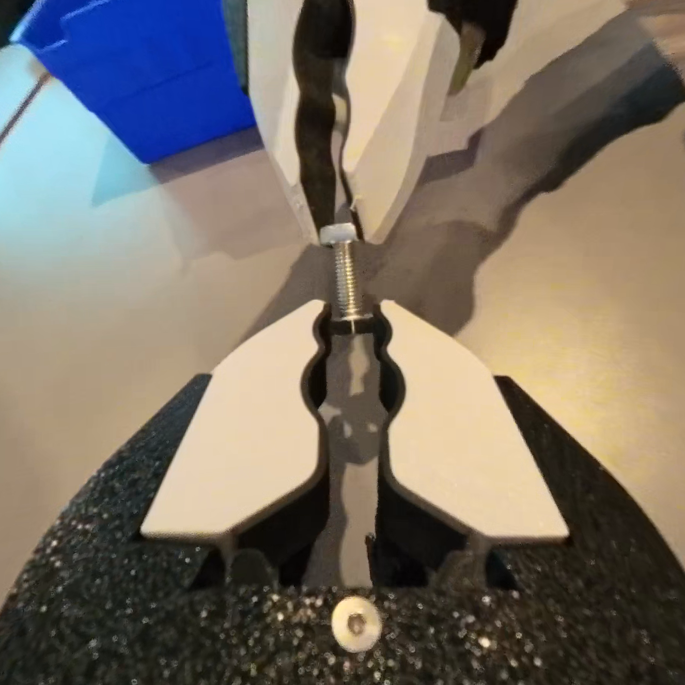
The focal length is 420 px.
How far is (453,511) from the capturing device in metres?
0.067

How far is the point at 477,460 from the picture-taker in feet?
0.246

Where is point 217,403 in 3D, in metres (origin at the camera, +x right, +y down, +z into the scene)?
(-0.026, 0.012, 0.088)

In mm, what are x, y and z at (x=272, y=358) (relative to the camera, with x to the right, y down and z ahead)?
(-16, 3, 100)

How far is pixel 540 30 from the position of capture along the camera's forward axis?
0.947 feet

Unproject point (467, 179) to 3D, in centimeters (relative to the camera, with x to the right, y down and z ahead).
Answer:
(7.3, -9.5, 23.6)

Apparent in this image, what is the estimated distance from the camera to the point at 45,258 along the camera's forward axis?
31.8 centimetres

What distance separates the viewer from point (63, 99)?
1.551 ft

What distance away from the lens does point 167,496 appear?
7.0 centimetres

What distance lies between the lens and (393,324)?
4.42 inches

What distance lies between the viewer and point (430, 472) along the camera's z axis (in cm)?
7.3

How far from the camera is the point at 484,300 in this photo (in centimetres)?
19.4

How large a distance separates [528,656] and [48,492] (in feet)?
0.771

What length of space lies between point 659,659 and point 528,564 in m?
0.016
